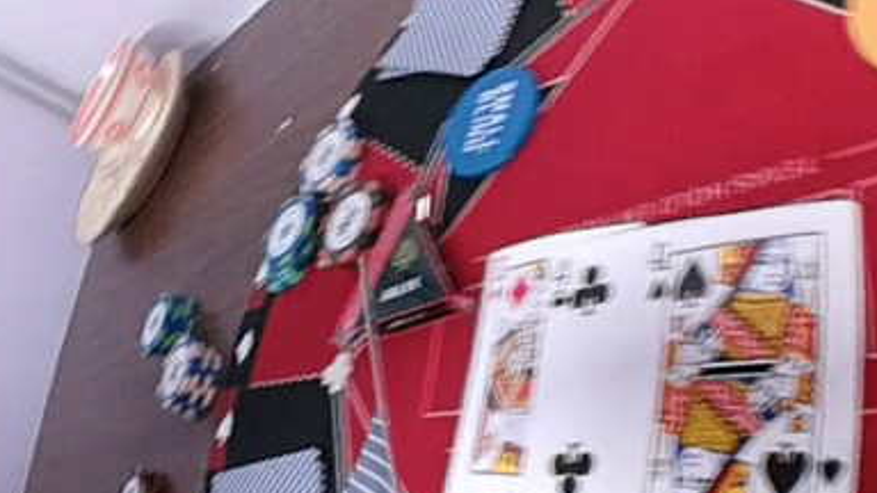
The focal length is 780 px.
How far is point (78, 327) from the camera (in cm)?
64.1
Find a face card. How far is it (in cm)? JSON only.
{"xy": [745, 469], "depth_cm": 16.3}
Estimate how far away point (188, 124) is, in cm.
62.6
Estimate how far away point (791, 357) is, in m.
0.167
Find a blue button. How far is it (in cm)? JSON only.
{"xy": [492, 122], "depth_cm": 29.2}
